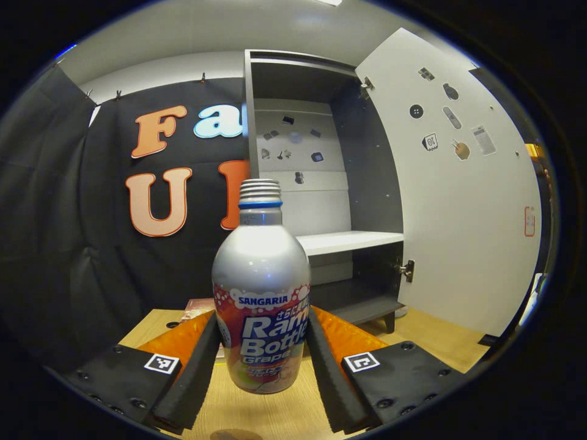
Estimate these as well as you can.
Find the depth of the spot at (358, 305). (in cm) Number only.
45.3
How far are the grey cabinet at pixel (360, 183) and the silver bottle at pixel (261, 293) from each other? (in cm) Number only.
60.0
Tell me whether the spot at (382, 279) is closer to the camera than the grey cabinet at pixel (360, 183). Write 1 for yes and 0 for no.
1
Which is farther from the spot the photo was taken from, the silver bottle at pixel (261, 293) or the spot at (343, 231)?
spot at (343, 231)
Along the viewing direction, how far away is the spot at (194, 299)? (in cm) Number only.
55.9
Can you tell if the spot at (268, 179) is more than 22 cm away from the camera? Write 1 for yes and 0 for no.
0
